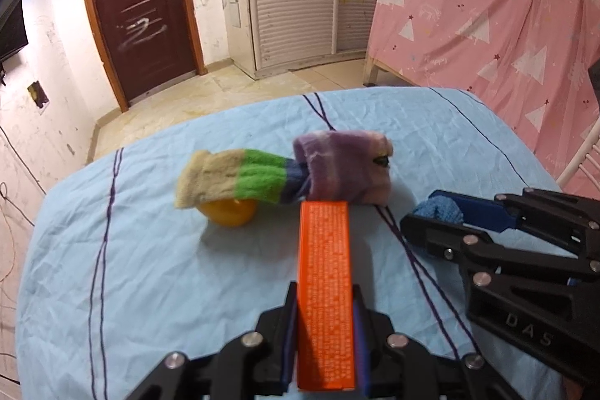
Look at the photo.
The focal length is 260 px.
The real-world width of the orange box at x=326, y=290 is close to 2.3 centimetres.
Taking depth into account, the orange box at x=326, y=290 and the striped knit bag at x=343, y=170 are 6.2 centimetres apart.
The yellow ball at x=231, y=214 lies at roughly 13.3 centimetres from the camera.
From the lens, the orange box at x=326, y=290 is about 10.7 centimetres away.
